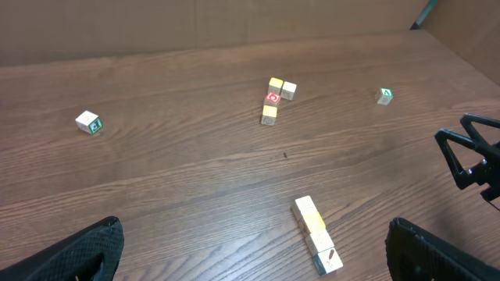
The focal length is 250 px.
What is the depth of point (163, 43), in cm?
67.7
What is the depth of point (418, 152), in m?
0.58
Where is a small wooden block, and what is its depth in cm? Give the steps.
Pixel: (326, 261)
Edge pixels: (315, 266), (338, 256)
Size in pixels = √((338 - 315)² + (266 - 256)²) = 25 px
Physical size ≈ 3.9 cm
Distance from the camera = focal length × physical size / size in pixels = 250 × 3.9 / 25 = 39.0 cm
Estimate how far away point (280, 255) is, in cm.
41.0
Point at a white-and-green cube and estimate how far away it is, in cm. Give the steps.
Pixel: (89, 122)
Edge pixels: (82, 113), (96, 132)
Size in pixels = √((96 - 82)² + (132 - 113)²) = 24 px
Physical size ≈ 4.3 cm
Distance from the camera = focal length × physical size / size in pixels = 250 × 4.3 / 24 = 44.8 cm
